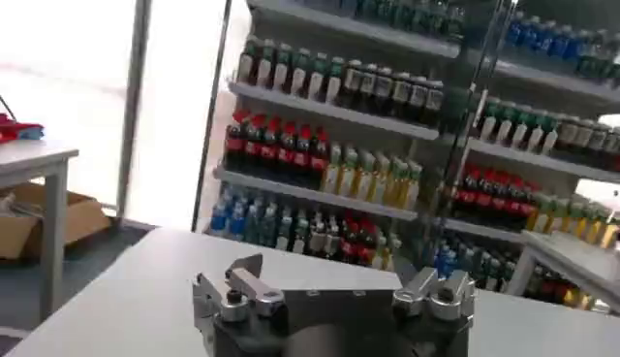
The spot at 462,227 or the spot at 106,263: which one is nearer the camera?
the spot at 462,227
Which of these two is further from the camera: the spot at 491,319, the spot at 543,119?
the spot at 543,119
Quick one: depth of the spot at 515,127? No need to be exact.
5 feet
